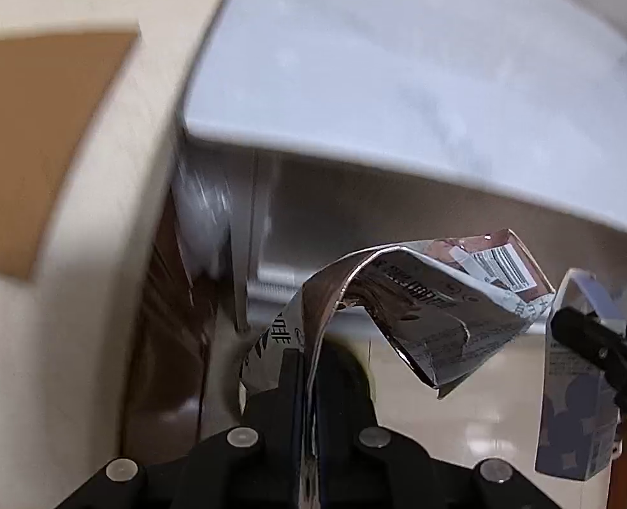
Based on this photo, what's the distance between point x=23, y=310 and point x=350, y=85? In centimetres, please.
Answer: Roughly 21 cm.
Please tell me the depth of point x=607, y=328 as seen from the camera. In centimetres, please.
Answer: Roughly 14 cm.
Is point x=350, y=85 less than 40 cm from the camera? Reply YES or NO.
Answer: YES.
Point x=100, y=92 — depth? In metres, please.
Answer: Roughly 0.18 m.
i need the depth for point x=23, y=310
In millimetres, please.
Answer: Roughly 140 mm.
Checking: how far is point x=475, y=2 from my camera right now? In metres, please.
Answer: Roughly 0.30 m.
